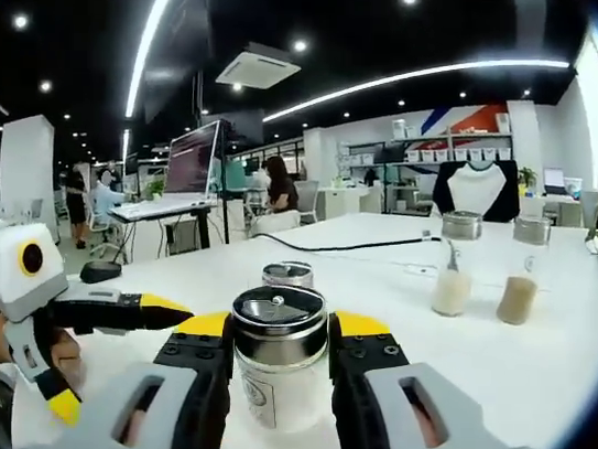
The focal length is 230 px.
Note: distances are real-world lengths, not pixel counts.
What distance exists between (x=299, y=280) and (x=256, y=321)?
9.5 cm

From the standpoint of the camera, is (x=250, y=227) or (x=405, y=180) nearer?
(x=250, y=227)

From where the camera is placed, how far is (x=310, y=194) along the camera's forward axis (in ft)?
8.298

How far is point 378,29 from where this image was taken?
2.064 meters

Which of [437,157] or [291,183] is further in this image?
[437,157]

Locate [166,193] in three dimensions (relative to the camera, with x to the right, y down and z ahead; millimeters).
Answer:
(-498, -112, 772)

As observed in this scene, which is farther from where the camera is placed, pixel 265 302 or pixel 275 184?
pixel 275 184

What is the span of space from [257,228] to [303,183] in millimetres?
806

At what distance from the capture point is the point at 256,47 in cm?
220.2

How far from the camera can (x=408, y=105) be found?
4.477 metres

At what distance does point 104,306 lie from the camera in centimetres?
13.1

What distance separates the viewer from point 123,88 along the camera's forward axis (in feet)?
8.339

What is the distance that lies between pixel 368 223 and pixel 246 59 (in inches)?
103.64

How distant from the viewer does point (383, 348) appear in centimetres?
7.3

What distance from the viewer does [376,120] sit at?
16.503 ft

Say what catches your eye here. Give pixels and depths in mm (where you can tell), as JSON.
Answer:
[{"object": "table", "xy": [548, 364]}, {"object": "seasoning bottle", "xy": [280, 370], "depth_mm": 91}]

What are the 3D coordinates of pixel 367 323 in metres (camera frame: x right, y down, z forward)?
(0.030, 0.044, 0.093)

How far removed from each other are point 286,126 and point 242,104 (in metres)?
1.481
